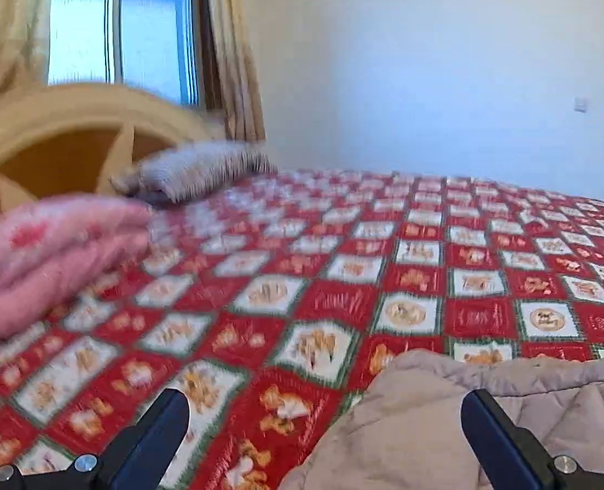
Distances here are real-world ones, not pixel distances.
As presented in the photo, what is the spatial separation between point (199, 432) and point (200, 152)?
3.619 feet

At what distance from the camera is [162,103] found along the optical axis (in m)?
1.270

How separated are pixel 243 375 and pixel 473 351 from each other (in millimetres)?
244

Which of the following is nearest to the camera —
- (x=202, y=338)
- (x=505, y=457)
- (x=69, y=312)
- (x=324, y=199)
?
(x=505, y=457)

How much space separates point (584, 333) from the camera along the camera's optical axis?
293 millimetres

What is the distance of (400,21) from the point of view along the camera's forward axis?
162.7 cm

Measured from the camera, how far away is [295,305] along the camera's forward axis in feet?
1.398

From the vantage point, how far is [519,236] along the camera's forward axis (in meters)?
0.602

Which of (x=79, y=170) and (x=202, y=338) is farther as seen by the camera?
(x=79, y=170)

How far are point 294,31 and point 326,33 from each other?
0.673ft

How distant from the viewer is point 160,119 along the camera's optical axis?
4.181ft

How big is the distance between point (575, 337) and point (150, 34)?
1.892 metres

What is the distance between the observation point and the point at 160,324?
42.2 centimetres

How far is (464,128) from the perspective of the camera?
1.748m

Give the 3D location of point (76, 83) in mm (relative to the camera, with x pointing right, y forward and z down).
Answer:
(-770, 869, -584)

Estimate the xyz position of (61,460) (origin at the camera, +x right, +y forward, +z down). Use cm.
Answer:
(-22.9, 20.3, 18.4)

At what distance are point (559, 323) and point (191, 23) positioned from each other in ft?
6.565

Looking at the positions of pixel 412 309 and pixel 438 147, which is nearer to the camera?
pixel 412 309

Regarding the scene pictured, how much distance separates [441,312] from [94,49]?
5.117 ft

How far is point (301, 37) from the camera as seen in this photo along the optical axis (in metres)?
1.834

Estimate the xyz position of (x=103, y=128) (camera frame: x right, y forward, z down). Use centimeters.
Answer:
(-71.8, 102.1, -44.9)

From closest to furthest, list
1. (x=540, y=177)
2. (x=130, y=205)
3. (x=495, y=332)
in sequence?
(x=495, y=332) → (x=130, y=205) → (x=540, y=177)

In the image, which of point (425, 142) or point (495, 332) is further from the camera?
point (425, 142)
